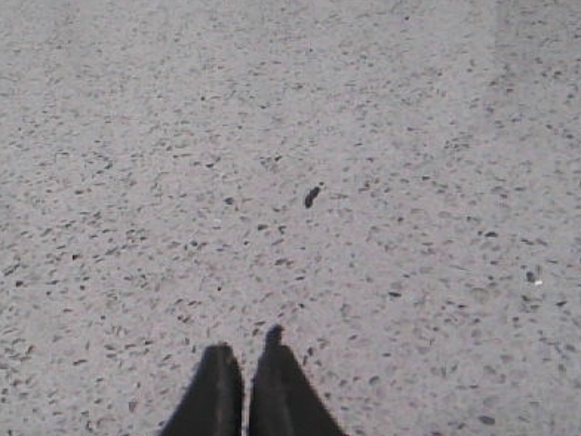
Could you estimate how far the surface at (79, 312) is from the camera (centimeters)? 19.6
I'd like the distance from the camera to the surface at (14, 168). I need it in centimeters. 25.9
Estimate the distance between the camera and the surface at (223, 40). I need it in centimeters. 32.0
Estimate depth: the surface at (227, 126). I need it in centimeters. 26.1
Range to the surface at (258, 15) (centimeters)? 33.7
